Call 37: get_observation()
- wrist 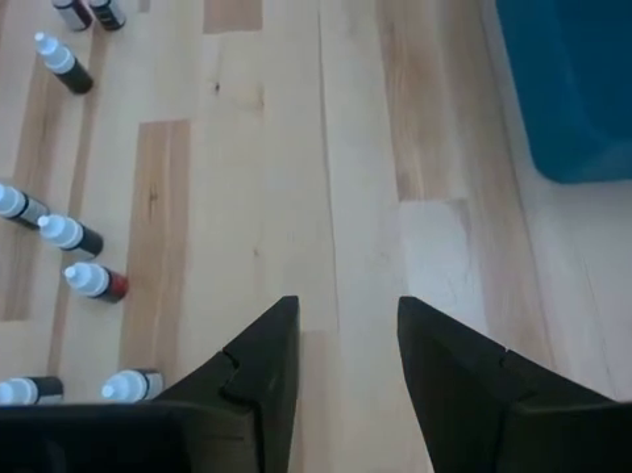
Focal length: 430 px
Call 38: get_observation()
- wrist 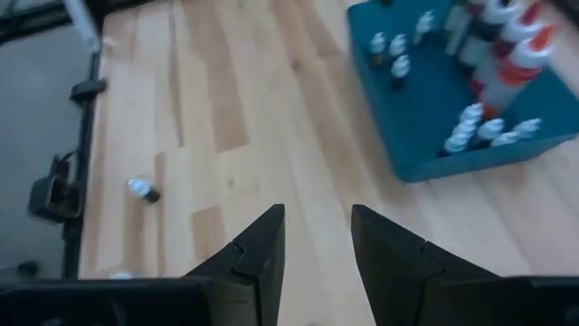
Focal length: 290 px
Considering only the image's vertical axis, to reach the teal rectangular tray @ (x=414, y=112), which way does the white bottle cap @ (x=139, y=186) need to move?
up

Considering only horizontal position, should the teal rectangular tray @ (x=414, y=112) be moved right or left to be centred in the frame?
left

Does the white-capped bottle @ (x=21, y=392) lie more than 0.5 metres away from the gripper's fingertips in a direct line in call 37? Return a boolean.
False

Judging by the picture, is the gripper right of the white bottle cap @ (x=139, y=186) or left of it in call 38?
right

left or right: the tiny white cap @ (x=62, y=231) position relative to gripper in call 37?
left

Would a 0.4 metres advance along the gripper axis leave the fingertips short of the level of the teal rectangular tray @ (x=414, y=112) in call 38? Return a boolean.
False

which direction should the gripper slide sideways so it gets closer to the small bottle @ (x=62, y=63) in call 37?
left

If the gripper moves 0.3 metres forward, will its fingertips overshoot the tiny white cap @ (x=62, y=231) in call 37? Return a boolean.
True

